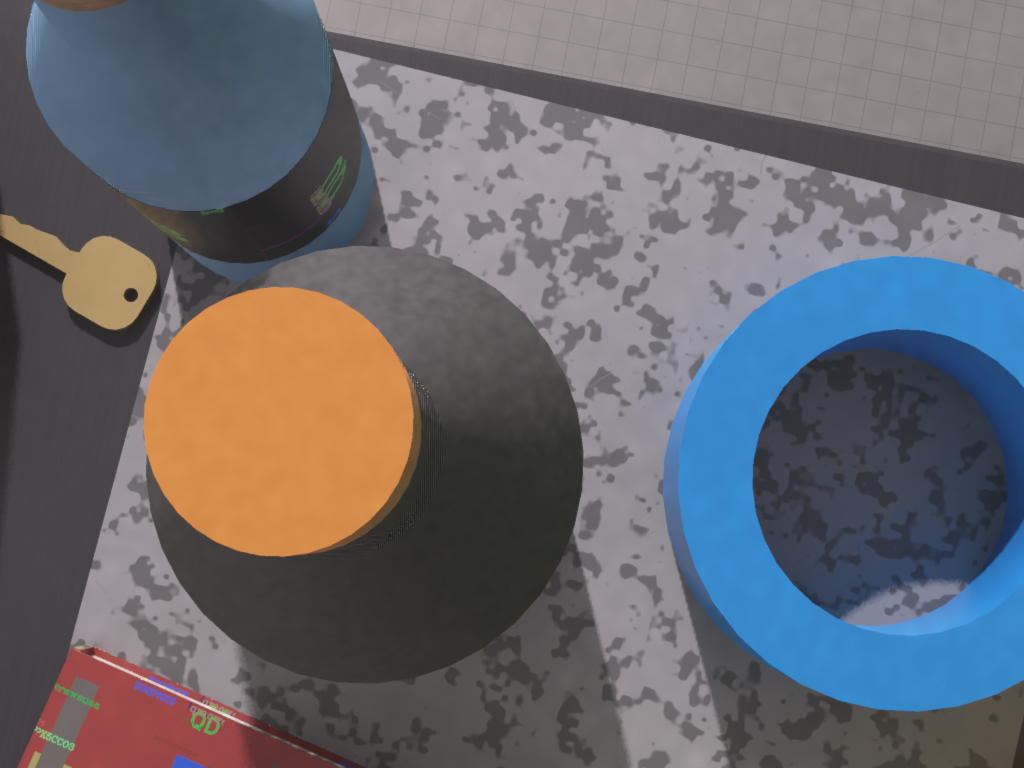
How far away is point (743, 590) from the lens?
0.45 meters

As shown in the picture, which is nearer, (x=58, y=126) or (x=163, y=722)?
(x=58, y=126)

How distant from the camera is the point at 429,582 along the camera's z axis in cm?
28.4

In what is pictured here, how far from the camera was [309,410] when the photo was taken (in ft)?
0.67

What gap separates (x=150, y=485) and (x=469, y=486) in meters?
0.07

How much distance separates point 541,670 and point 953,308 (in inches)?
5.77

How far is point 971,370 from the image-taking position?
48.4 cm

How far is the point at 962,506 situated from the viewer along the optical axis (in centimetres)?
50.3

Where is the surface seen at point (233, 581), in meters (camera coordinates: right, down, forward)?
(-0.044, 0.031, 0.293)

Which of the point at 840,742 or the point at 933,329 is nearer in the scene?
the point at 933,329

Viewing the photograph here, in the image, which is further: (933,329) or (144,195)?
(933,329)

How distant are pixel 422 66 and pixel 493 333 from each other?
0.746 feet

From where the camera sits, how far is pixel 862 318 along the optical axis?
0.46 metres

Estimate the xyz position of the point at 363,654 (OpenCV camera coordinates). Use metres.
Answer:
(-0.024, 0.045, 0.303)

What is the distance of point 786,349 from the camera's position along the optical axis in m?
0.46

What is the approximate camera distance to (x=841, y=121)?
51.68 inches

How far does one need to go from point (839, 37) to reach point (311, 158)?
97.7 centimetres

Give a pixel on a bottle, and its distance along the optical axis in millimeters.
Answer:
[338,448], 204 millimeters
